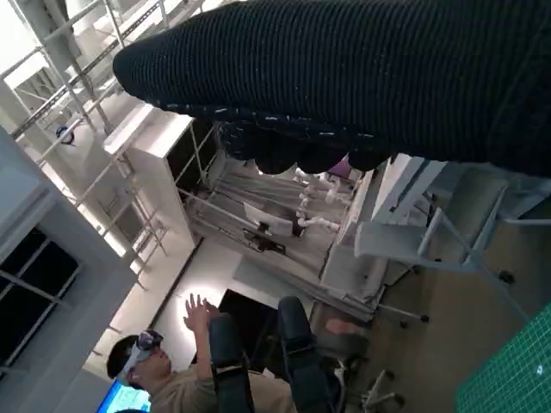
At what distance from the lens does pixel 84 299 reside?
318.4 cm

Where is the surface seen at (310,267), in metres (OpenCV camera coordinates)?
(0.480, 0.828, 4.630)

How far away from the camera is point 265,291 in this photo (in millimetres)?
4674

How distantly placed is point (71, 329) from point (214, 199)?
8.657 ft

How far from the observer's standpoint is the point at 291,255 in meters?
4.698

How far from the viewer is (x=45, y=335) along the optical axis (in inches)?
119.84

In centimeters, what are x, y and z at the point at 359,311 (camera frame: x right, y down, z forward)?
(105.8, 132.9, 430.3)

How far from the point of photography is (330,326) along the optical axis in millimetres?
4294

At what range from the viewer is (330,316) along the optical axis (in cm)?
440.9

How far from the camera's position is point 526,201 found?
1.803 metres

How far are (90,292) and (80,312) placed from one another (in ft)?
0.613

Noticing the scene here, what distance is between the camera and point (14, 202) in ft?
6.135
